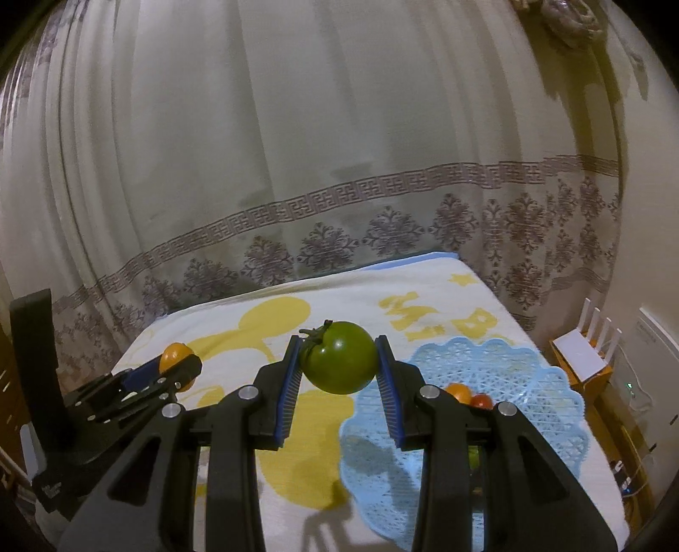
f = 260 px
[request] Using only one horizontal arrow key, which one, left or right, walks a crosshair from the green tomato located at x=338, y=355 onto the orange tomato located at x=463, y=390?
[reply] right
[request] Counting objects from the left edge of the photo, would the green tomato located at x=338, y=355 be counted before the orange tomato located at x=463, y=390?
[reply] yes
